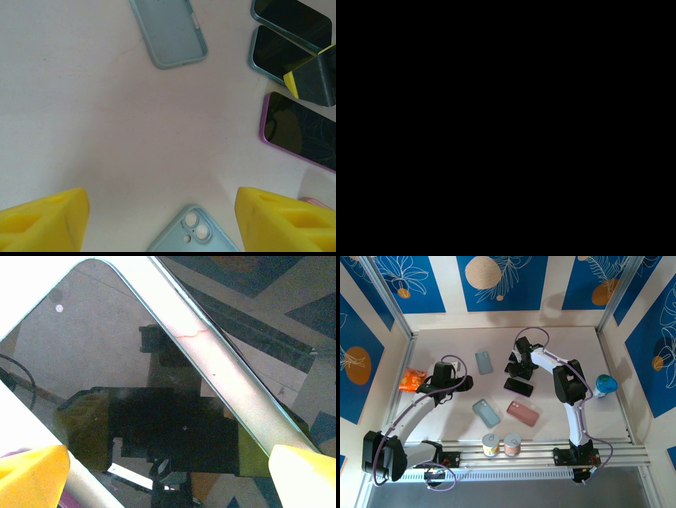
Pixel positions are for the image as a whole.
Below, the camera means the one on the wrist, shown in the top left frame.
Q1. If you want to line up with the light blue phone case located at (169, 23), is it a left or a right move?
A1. Right

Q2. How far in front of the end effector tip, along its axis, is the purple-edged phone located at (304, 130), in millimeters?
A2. 187 millimeters

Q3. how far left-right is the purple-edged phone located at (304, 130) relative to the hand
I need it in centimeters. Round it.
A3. Right 19 centimeters

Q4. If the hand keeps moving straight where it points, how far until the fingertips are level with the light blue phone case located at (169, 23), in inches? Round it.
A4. 9 inches

